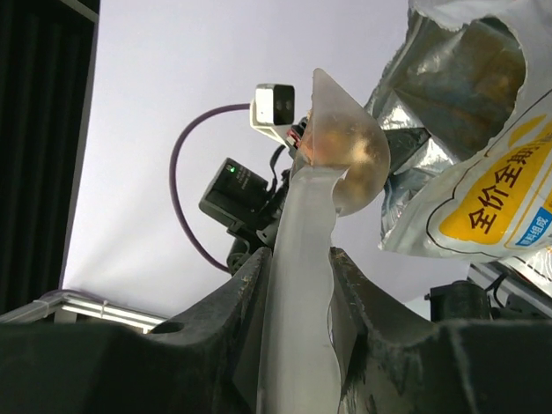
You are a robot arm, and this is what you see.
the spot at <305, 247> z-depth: 13.8cm
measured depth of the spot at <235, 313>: 8.7cm
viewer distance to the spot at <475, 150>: 36.4cm
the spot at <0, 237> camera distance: 175.9cm
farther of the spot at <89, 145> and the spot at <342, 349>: The spot at <89, 145>
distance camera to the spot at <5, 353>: 3.4cm
